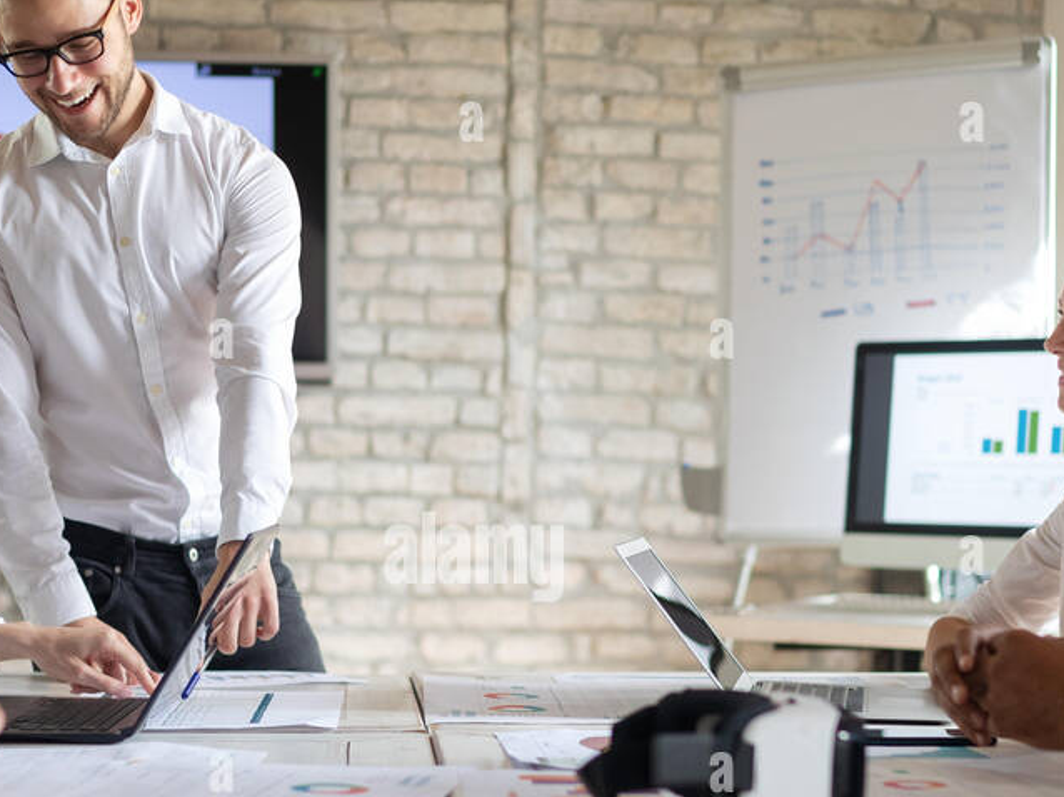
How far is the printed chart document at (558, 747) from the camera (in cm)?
157.4
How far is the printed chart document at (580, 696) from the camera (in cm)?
200.6
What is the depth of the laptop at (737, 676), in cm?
180.8
